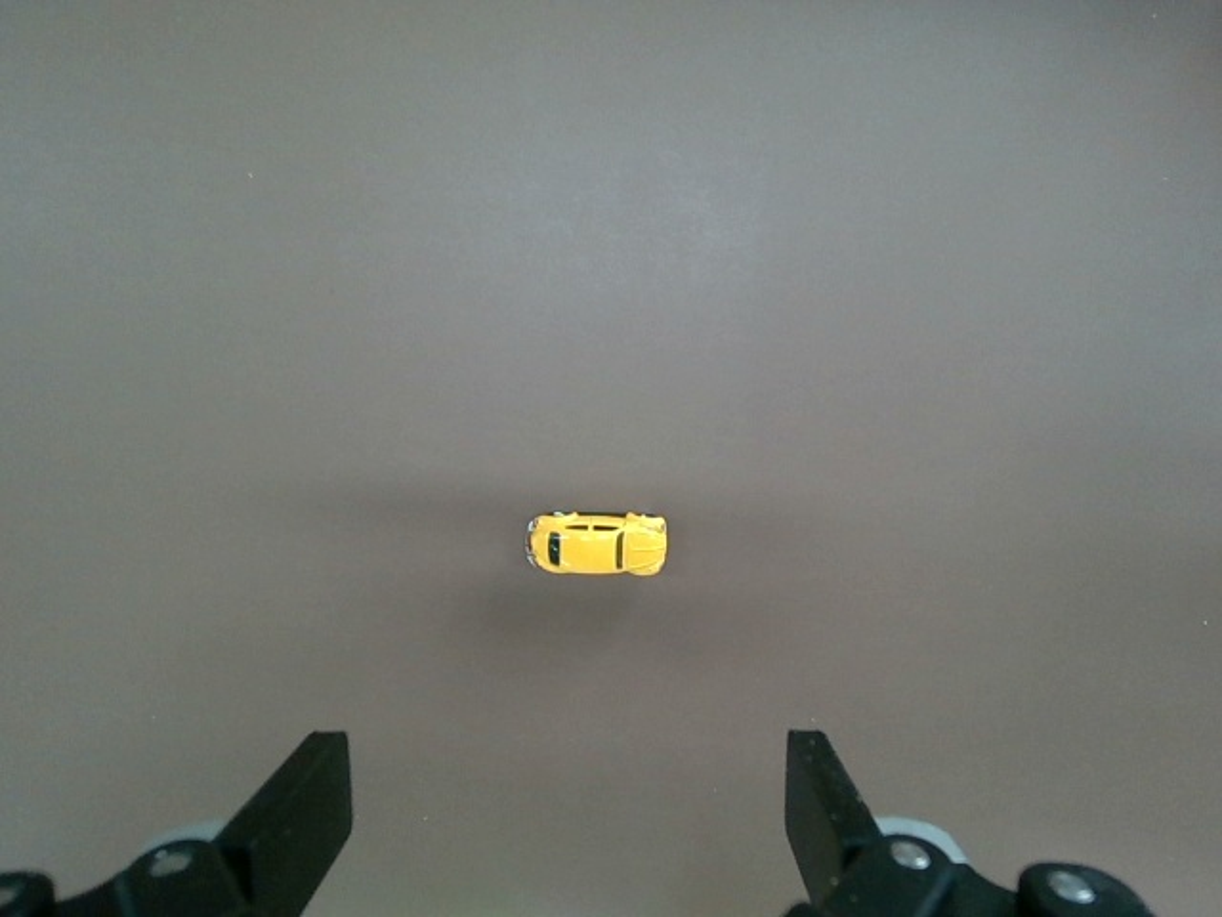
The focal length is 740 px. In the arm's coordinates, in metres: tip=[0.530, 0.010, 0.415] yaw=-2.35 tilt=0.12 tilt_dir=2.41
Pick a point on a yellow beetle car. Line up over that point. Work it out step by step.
Yellow beetle car: pixel (566, 543)
Spot straight below the gripper: (600, 436)
Offset right in the picture ≈ -0.027 m
Offset up in the picture ≈ -0.075 m
Picture right, in the arm's axes = (cos(yaw), sin(yaw)) = (cos(-2.35), sin(-2.35)) = (-0.703, -0.711)
Picture up, in the arm's axes = (-sin(yaw), cos(yaw)) = (0.711, -0.703)
Move = offset right × picture right + offset up × picture up = -0.027 × (-0.703, -0.711) + (-0.075) × (0.711, -0.703) = (-0.034, 0.072) m
Goal = tip + move = (0.530, 0.010) + (-0.034, 0.072) = (0.496, 0.082) m
Distance to move = √((-0.034)² + 0.072²) = 0.080 m
Lined up before moving (within 0.02 m)? 0.080 ≥ 0.02, so no
